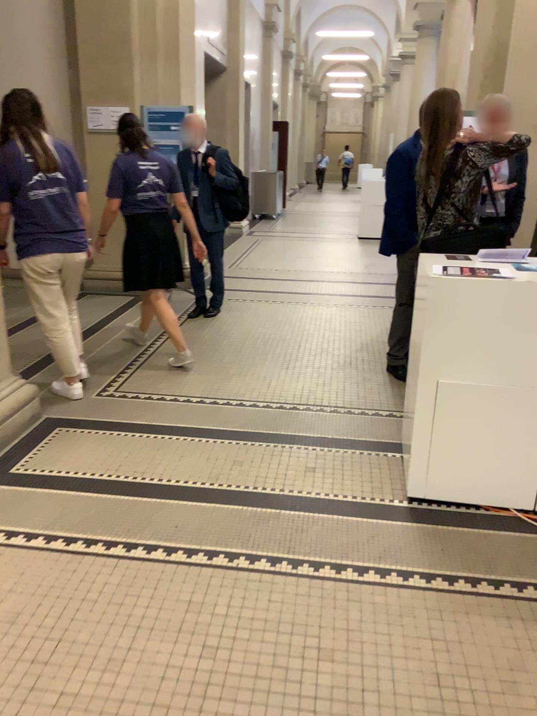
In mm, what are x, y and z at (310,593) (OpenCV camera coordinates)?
(147, 828, 2023)

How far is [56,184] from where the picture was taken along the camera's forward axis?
318 centimetres

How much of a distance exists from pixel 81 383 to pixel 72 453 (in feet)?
2.70

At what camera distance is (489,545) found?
2.27m

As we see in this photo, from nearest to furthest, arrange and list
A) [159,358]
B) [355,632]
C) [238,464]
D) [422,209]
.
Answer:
[355,632]
[238,464]
[422,209]
[159,358]

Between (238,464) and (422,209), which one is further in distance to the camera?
(422,209)

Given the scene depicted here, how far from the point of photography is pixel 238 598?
200 cm

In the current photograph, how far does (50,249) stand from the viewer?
126 inches

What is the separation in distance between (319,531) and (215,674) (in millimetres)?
750

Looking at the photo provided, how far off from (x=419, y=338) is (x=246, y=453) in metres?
1.09

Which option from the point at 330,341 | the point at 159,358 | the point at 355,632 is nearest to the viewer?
the point at 355,632

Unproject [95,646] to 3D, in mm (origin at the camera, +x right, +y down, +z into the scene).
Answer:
(-524, 900, 1804)

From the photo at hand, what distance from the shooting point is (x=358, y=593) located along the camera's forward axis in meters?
2.02

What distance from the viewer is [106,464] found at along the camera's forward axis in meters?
2.82

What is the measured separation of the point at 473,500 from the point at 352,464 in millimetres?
586

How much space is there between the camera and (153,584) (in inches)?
80.6

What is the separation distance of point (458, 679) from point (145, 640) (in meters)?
0.94

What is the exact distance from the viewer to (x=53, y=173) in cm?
316

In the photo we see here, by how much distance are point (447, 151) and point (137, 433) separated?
219cm

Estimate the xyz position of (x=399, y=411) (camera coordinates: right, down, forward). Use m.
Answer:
(0.78, 0.36, 3.50)

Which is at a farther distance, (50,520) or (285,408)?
(285,408)

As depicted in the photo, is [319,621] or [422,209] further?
[422,209]

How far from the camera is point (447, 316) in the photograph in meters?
2.33
